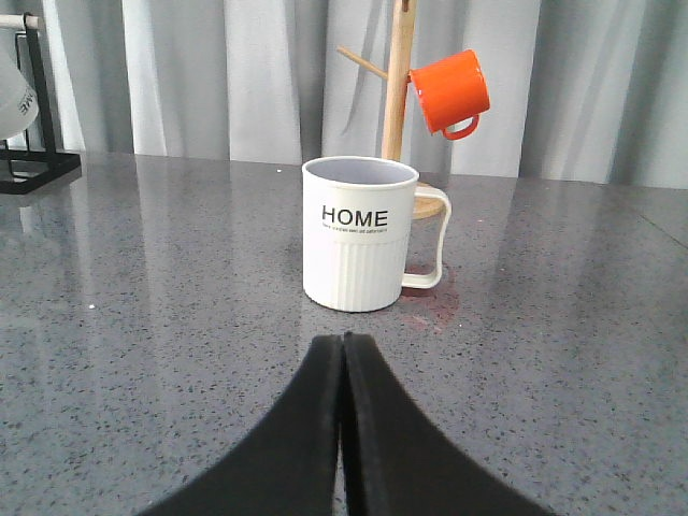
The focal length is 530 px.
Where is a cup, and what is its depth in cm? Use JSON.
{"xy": [359, 198], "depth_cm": 34.1}
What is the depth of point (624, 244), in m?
0.537
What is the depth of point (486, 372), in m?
0.325
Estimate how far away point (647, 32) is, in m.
0.678
